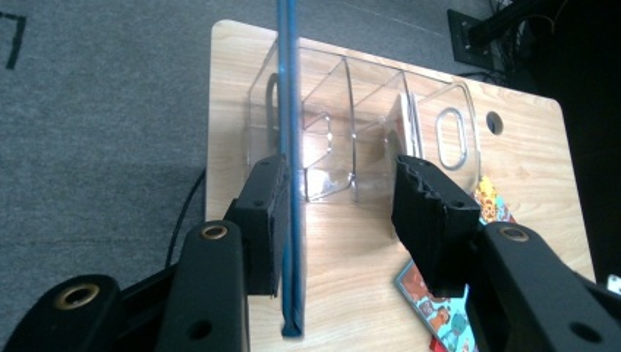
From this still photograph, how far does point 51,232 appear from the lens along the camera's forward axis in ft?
2.699

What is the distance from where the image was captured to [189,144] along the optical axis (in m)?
1.010

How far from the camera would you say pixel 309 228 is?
16.74 inches

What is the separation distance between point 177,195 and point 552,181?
0.971 m

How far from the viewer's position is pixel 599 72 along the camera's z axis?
125.0 centimetres

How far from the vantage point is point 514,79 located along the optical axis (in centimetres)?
166.1

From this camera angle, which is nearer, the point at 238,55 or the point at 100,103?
the point at 238,55

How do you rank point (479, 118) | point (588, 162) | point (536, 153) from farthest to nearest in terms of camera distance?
point (588, 162) > point (536, 153) > point (479, 118)

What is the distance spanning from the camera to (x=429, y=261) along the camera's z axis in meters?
0.084

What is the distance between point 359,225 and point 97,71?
0.941 m

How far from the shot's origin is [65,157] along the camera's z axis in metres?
0.867

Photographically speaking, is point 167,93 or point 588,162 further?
point 588,162

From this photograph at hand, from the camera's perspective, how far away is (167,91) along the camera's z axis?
1.016 m

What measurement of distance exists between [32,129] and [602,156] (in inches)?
74.65

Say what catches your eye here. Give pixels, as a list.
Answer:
- clear acrylic book rack (352, 110)

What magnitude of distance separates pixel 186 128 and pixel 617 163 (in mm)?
1527

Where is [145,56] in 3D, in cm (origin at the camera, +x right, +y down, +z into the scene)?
(-52.7, -38.3, 101.1)

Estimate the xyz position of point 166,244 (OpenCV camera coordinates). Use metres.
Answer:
(-0.422, 0.199, 0.928)
